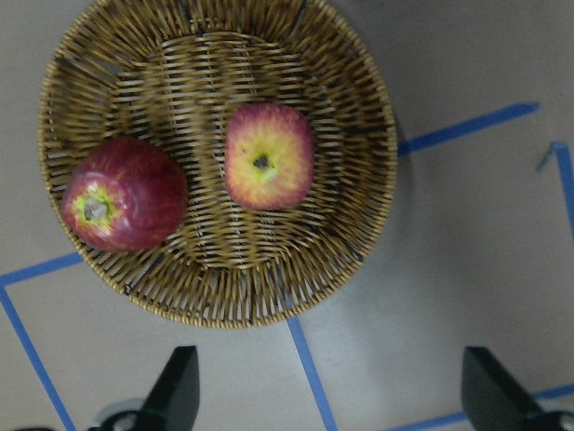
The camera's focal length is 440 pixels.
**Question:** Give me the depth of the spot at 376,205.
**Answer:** 313 millimeters.

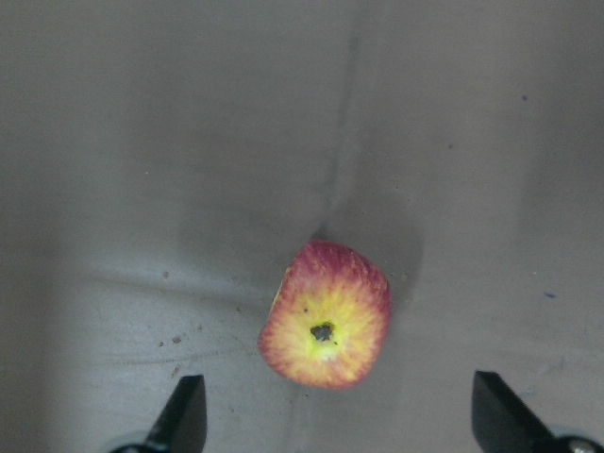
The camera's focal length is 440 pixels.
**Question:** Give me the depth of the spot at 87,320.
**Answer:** 259 millimeters.

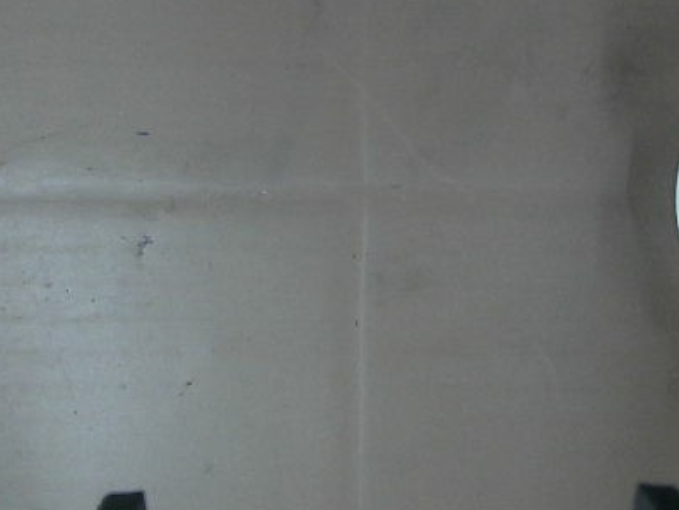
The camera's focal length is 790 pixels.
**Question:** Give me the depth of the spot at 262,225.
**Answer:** 432 millimeters.

